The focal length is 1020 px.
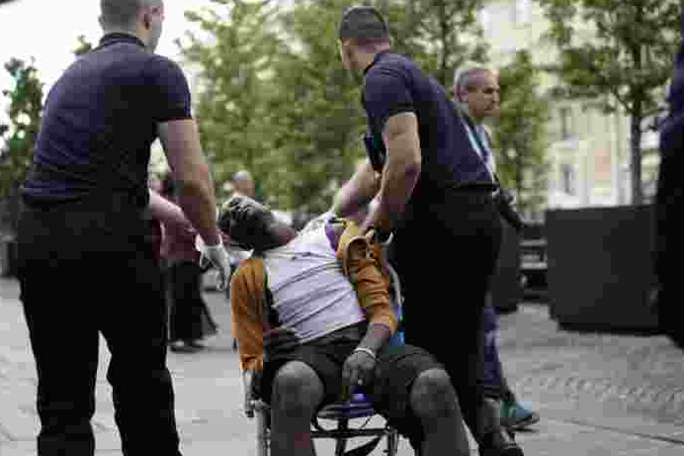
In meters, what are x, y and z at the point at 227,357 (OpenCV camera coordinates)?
(-1.17, 1.33, 10.38)

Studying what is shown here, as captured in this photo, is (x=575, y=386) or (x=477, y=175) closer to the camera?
(x=477, y=175)

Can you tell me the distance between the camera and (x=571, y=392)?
7622mm

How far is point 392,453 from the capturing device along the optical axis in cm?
385

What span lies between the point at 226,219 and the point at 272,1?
2909 centimetres

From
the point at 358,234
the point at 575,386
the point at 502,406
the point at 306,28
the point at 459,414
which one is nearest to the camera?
the point at 459,414

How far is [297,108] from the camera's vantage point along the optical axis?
27694 mm

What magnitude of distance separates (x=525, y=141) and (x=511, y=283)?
19.8 metres

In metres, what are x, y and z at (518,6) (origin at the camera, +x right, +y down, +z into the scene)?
(8.99, -11.29, 52.11)

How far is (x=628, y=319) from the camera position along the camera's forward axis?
36.7 ft

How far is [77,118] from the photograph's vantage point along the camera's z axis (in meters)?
3.45

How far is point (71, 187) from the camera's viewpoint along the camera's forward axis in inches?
134

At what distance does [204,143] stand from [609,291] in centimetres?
2080

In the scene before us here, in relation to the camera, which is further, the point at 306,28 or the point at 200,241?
the point at 306,28

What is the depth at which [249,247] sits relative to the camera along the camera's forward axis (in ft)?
12.6

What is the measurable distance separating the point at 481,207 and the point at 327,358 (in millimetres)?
1089

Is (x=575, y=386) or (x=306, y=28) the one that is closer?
(x=575, y=386)

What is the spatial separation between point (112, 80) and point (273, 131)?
25.6 m

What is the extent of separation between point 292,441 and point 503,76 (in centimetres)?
2142

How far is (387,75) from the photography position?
4.10 meters

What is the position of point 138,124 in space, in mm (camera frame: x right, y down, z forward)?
(-707, -361, 3515)

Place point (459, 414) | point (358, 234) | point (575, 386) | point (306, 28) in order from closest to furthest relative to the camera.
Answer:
point (459, 414) < point (358, 234) < point (575, 386) < point (306, 28)

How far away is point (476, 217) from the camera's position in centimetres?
418
